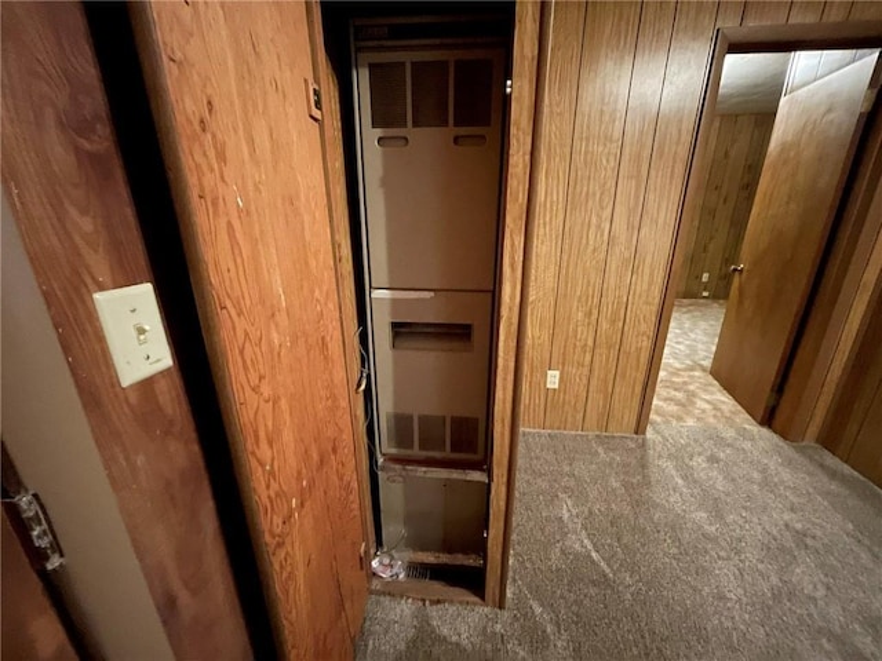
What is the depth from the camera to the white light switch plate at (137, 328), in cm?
43.9
